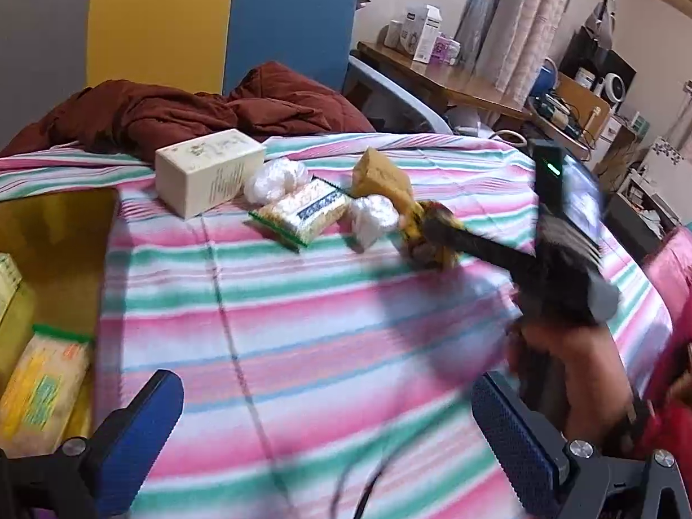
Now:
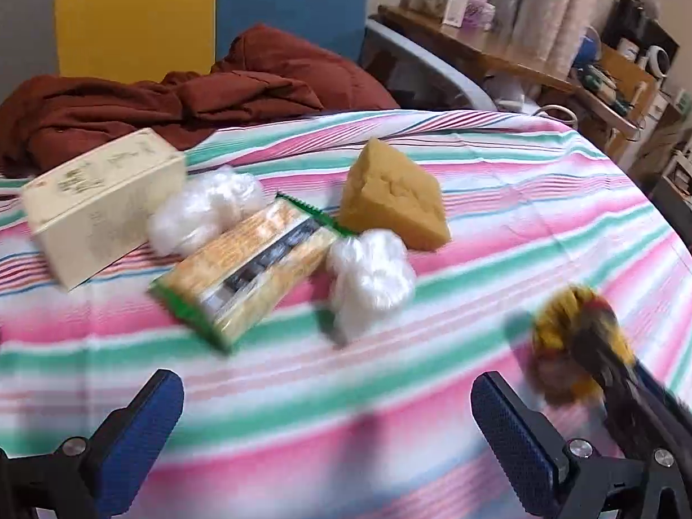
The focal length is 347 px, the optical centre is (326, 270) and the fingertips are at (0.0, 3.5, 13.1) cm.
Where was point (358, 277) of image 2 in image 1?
[369, 212]
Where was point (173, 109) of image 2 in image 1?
[231, 120]
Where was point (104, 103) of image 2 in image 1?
[186, 108]
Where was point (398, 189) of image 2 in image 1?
[385, 176]
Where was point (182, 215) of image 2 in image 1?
[270, 178]
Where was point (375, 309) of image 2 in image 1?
[380, 227]
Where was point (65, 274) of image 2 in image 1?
[188, 208]
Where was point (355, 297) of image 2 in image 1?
[367, 223]
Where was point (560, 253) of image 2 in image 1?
[491, 224]
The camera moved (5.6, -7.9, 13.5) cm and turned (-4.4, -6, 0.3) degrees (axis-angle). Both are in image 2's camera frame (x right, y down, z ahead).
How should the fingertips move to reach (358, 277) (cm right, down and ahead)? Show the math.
Same point in image 1: (369, 212)
Lens distortion: small
Without the rotation = (369, 212) rotated by (4.4, 6, -0.3) degrees = (407, 182)
Parallax in y = 182 − 277 = -95 px
Pixels from centre = 182 − 270 = -88 px
Depth = (focal length × move down − pixels from centre × move ahead) / parallax = (347 × (-7.9) − (-88) × 13.5) / (-95) = (-2741.3 − (-1188)) / (-95) = -1553.3 / (-95) = 16.4 cm
Right of the camera = (x − centre x) × depth / focal length = (358 − 326) × 16.4 / 347 = 1.5 cm
Down from the camera = (y − centre y) × depth / focal length = (277 − 270) × 16.4 / 347 = 0.3 cm
From the fingertips = (right, down, depth) − fingertips = (1.5, 0.3, 16.4) − (0.0, 3.5, 13.1) = (1.5, -3.2, 3.3) cm
Between the fingers? no
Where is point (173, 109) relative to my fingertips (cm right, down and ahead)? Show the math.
Same point in image 1: (231, 120)
Lens distortion: too large to triangulate
Depth by eye ≈ 26.1 cm
Right of the camera ≈ -13.5 cm
Down from the camera ≈ -14.2 cm
From the fingertips = (right, down, depth) − fingertips = (-13.5, -14.2, 26.1) − (0.0, 3.5, 13.1) = (-13.5, -17.7, 13.0) cm
Between the fingers? no
